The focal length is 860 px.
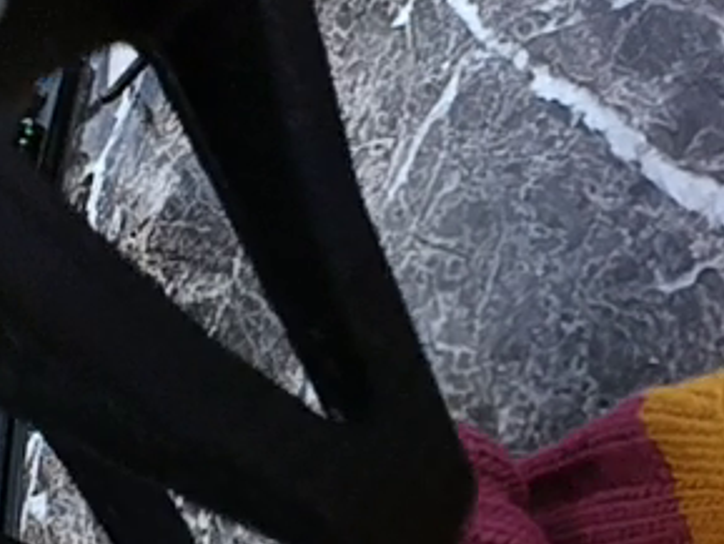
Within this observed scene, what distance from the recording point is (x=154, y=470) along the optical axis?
63 mm

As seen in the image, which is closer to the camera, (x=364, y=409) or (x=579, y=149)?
(x=364, y=409)

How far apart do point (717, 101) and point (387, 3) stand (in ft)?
0.387

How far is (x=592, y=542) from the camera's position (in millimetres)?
92

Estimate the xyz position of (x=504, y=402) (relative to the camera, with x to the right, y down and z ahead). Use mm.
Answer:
(23, 20, 133)

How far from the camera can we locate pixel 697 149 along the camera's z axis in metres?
0.131

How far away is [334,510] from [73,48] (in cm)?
4.8

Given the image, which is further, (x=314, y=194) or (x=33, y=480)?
(x=33, y=480)

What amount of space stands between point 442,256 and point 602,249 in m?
0.035

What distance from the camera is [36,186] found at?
56 mm

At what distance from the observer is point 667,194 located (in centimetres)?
13.1

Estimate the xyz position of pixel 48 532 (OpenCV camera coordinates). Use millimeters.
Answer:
(-89, 71, 223)

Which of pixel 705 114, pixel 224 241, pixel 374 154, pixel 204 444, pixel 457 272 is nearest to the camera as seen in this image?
pixel 204 444

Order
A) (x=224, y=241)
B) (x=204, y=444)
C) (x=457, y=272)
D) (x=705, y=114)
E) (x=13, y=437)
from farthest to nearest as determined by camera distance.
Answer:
(x=13, y=437) → (x=224, y=241) → (x=457, y=272) → (x=705, y=114) → (x=204, y=444)

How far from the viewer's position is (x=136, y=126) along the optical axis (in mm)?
325

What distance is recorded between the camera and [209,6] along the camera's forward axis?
0.268 ft

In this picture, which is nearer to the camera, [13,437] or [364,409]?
[364,409]

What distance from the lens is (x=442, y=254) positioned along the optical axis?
0.161 meters

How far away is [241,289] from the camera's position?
20.6cm

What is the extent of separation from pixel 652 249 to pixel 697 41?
4.3cm

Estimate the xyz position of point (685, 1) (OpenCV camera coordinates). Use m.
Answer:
(0.059, -0.053, 0.150)

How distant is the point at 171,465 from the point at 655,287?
8.5 cm

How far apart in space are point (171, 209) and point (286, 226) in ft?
0.611
